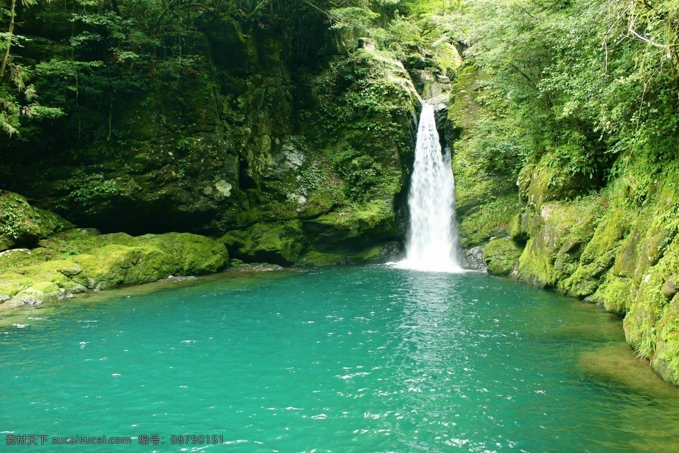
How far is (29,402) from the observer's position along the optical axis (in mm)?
5480

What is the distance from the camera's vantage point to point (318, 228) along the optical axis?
61.5 ft

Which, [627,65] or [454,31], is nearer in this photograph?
[627,65]

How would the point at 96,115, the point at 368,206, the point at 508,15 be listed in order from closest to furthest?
the point at 508,15 → the point at 96,115 → the point at 368,206

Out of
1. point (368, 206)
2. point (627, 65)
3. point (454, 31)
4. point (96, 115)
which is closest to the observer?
point (627, 65)

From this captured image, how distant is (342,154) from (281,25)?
6811 mm

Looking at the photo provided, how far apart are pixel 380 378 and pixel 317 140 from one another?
1621cm

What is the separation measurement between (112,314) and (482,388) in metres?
8.28

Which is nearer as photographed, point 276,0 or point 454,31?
point 276,0

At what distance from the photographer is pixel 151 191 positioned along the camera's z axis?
1555cm

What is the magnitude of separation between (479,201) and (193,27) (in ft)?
46.3

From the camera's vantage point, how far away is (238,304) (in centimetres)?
1106

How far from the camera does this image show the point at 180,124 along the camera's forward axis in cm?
1658

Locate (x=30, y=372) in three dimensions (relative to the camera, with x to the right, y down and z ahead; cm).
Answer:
(-467, 221, 642)

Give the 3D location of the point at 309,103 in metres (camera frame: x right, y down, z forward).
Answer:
(-1.52, -6.19, 21.39)

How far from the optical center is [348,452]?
439 cm

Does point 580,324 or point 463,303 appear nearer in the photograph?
point 580,324

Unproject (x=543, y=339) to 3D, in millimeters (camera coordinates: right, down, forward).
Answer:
(3773, 2088, 7863)

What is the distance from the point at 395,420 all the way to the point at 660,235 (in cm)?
542

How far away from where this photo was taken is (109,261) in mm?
13141

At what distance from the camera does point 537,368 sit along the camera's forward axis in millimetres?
6512

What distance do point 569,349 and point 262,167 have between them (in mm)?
14845

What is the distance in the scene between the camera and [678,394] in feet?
17.6
